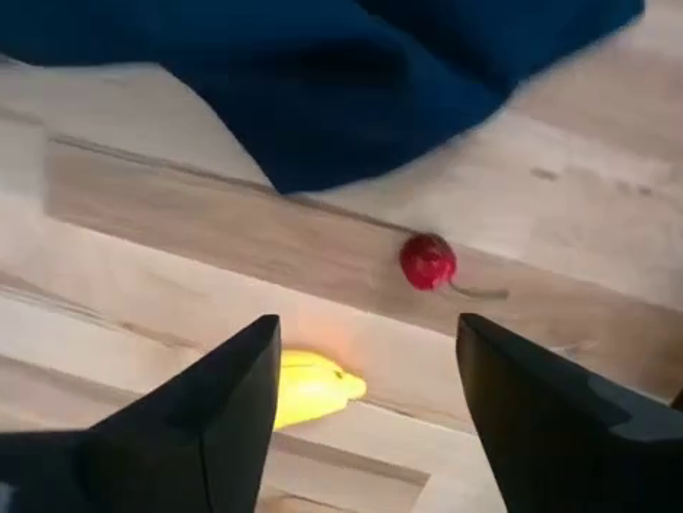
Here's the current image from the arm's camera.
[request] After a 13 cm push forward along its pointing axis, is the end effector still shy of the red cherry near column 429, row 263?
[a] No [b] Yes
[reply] [a] No
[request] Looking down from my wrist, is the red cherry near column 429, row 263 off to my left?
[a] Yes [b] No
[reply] [b] No
